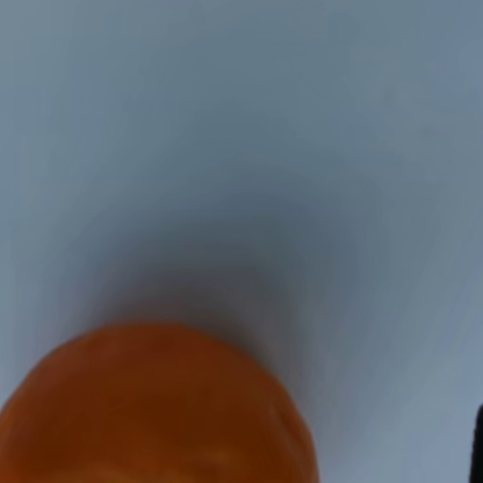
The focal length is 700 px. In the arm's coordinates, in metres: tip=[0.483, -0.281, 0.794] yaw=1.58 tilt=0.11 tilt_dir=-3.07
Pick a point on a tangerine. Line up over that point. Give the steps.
Tangerine: at (146, 439)
Going straight down, the gripper lands at: (201, 411)
Offset right in the picture ~ -0.010 m
Offset up in the picture ~ -0.003 m
Picture right, in the arm's axes = (cos(yaw), sin(yaw)) = (cos(1.58), sin(1.58)) = (-0.009, 1.000)
Picture up, in the arm's axes = (-sin(yaw), cos(yaw)) = (-1.000, -0.009)
Move = offset right * picture right + offset up * picture up = -0.010 * (-0.009, 1.000) + (-0.003) * (-1.000, -0.009) = (0.003, -0.010) m
Goal = tip + move = (0.483, -0.281) + (0.003, -0.010) = (0.486, -0.291) m
Distance to move = sqrt(0.003**2 + (-0.010)**2) = 0.010 m
Lined up already (within 0.02 m)? 0.010 < 0.02, so yes
